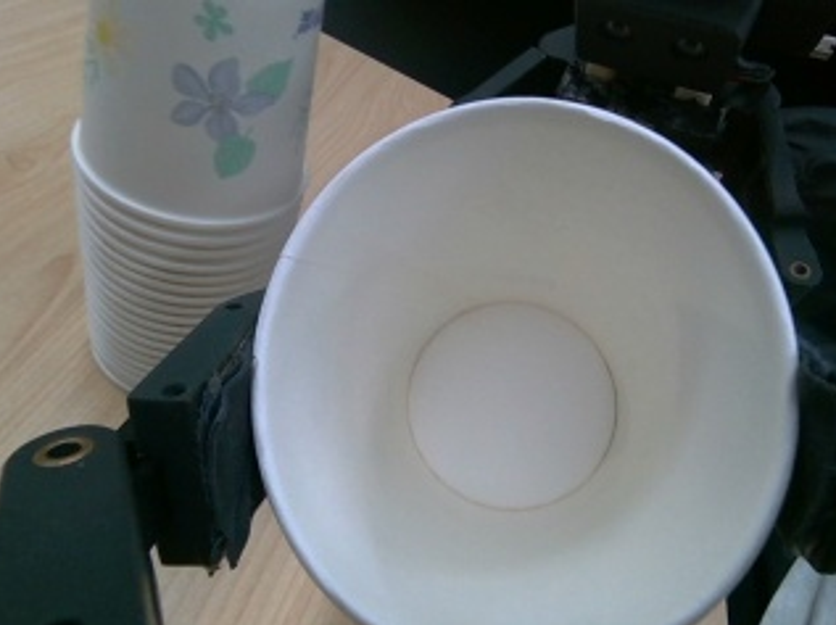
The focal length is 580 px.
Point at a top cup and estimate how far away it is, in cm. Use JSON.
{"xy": [201, 64], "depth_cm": 13.9}
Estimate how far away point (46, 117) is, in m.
0.31
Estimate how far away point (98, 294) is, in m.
0.20
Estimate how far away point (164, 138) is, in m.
0.15
